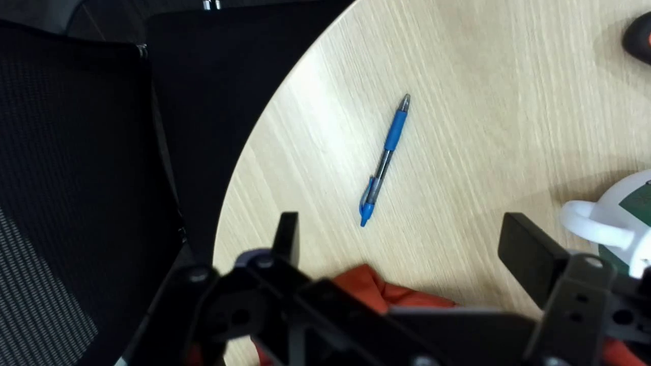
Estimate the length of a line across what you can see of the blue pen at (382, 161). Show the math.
True size ≈ 13.2 cm
Opposite edges: (361, 221), (407, 94)
Size in pixels = √((407 − 361)² + (221 − 94)²) = 135 px
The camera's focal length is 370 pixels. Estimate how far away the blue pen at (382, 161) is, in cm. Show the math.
Distance = focal length × true size ÷ size in pixels = 370 × 13.2 ÷ 135 = 36.2 cm
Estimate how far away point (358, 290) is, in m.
0.375
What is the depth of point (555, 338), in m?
0.075
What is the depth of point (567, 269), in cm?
11.3
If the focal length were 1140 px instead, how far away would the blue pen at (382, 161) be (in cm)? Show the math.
Distance = focal length × true size ÷ size in pixels = 1140 × 13.2 ÷ 135 = 111.5 cm
